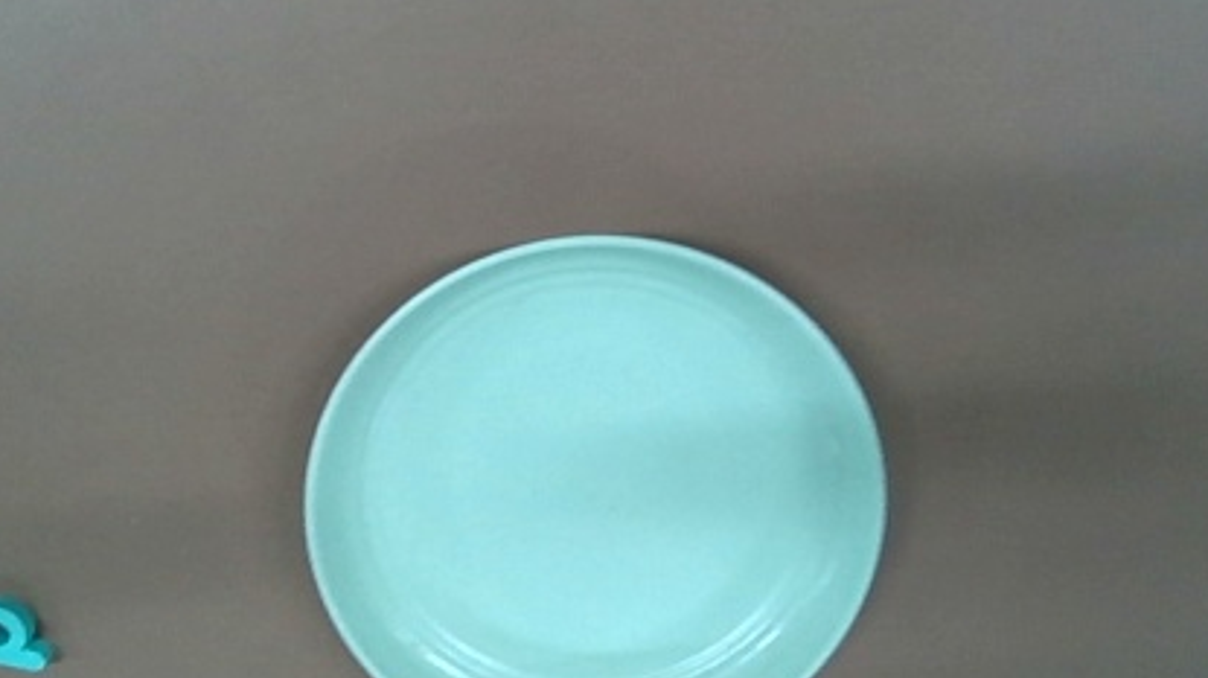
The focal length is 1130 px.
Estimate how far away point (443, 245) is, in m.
0.39
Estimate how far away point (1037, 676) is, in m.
0.43
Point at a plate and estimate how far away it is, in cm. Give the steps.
Pixel: (592, 499)
Endpoints: (304, 503), (886, 503)
Size in pixels = 886 - 304 = 582 px
True size: about 19.9 cm
Distance from the camera = focal length * true size / size in pixels = 1130 * 19.9 / 582 = 38.6 cm
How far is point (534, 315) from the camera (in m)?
0.39
